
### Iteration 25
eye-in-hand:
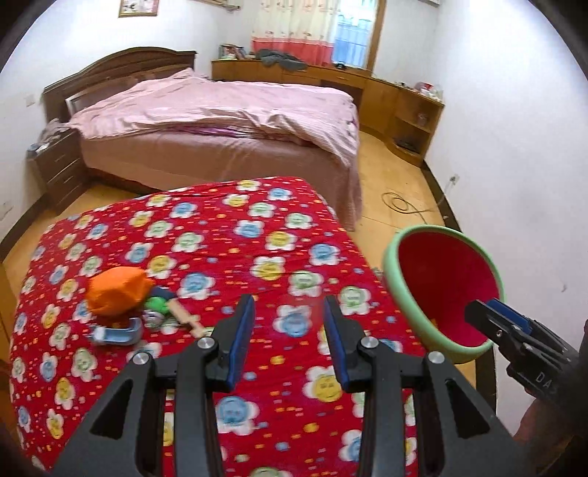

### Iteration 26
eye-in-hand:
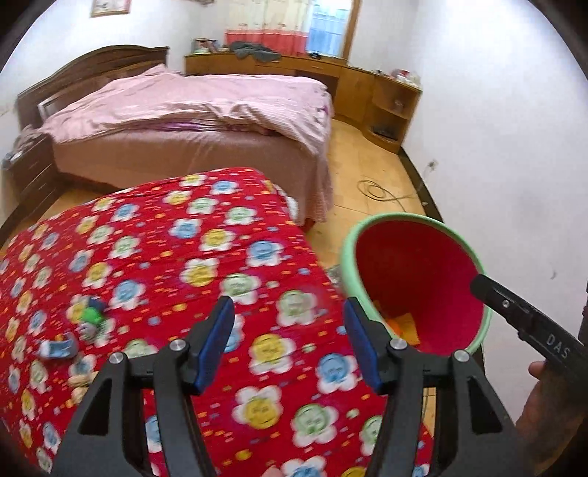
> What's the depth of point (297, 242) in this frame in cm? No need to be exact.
around 27 cm
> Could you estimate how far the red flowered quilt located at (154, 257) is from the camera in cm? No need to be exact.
around 23 cm
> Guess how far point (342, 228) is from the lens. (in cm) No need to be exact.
around 118 cm
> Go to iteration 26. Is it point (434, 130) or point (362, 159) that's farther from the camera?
point (362, 159)
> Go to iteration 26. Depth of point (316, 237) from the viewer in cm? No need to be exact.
around 111 cm
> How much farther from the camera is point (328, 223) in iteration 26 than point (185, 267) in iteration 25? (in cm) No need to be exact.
94 cm
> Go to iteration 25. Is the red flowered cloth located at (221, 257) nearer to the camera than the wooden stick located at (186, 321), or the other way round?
the wooden stick
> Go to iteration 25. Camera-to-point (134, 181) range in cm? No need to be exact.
around 108 cm
